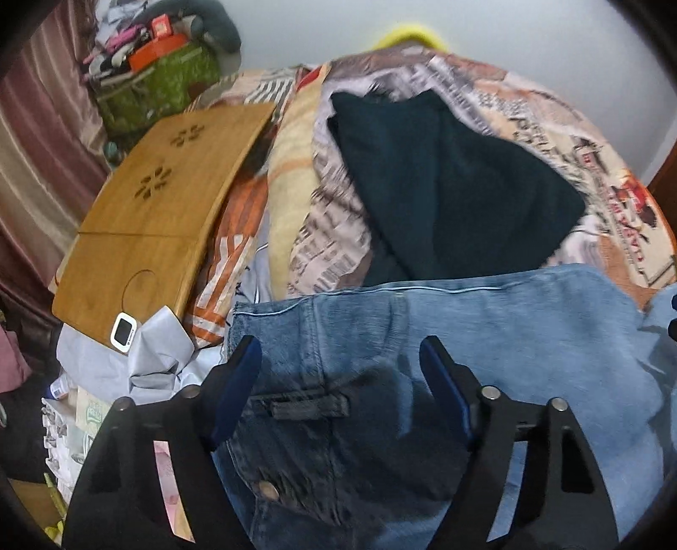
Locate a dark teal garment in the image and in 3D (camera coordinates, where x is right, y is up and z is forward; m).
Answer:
[444, 186], at (0.117, 0.095, 0.260)

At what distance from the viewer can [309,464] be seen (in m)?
0.114

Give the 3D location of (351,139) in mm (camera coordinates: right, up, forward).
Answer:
(14, 158, 280)

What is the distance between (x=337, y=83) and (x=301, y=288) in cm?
38.5

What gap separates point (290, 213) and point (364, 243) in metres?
0.081

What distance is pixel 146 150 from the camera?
39.0 cm

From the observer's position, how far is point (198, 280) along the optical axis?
0.964ft

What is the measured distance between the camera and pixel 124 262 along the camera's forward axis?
0.885 feet

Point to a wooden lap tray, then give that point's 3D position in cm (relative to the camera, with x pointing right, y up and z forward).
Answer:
(160, 211), at (-26.1, 9.0, 30.7)

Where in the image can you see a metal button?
(267, 490)

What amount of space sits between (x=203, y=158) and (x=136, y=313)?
0.872 ft

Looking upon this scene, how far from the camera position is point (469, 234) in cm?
22.4

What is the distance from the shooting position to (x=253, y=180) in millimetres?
378

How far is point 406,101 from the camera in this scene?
0.997ft

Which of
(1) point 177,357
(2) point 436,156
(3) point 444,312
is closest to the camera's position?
(3) point 444,312

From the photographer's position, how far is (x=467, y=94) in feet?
1.172

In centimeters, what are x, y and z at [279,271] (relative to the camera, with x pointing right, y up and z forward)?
(-5.7, 0.1, 24.3)

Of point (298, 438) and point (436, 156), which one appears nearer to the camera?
point (298, 438)

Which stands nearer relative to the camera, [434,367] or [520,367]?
[434,367]

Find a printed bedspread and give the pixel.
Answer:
(593, 178)

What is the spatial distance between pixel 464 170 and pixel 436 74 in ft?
0.933
